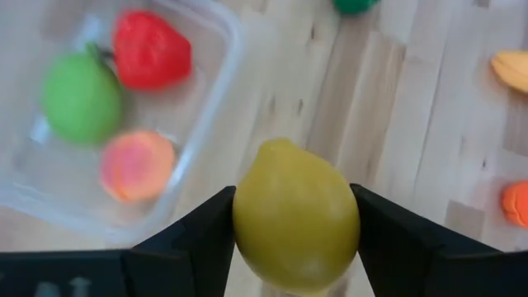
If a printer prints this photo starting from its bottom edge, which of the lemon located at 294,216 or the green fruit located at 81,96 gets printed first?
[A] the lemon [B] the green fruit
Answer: [A] the lemon
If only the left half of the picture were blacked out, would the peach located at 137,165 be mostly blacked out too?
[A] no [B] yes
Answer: [B] yes
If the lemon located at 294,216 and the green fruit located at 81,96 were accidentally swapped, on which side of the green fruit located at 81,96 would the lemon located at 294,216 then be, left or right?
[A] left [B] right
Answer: [A] left
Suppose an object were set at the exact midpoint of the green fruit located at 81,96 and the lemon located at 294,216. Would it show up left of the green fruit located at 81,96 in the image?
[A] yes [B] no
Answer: [B] no
